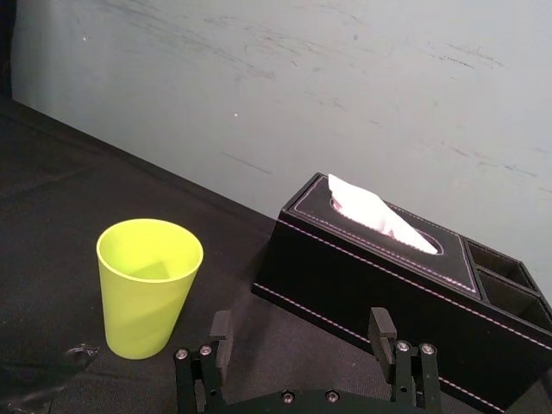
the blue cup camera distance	No blue cup visible.
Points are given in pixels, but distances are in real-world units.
distance the spot at pixel column 327, row 333 to the spot at pixel column 130, row 31	29 inches.
front-most of the spot at pixel column 469, row 241, the spot at pixel column 235, row 63	The spot at pixel column 469, row 241.
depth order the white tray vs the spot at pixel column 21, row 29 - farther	Not in the image.
can see the yellow-green cup	Yes.
